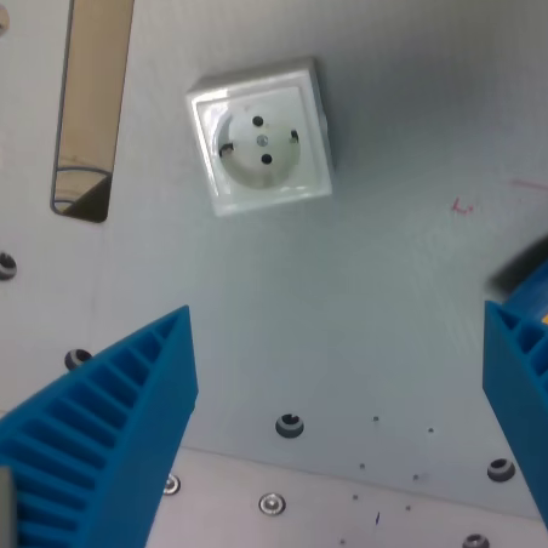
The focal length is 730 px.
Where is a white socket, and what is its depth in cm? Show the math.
Location: (258, 121)
Endpoints: (249, 73), (275, 204)
Apparent span = √((275 − 249)² + (204 − 73)²) = 134 px
Actual span ≈ 6.5 cm
Distance from the camera = focal length × actual span ÷ apparent span = 730 × 6.5 ÷ 134 = 35.4 cm
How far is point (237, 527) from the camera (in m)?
0.499
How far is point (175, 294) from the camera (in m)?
0.439
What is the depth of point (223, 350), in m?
0.453
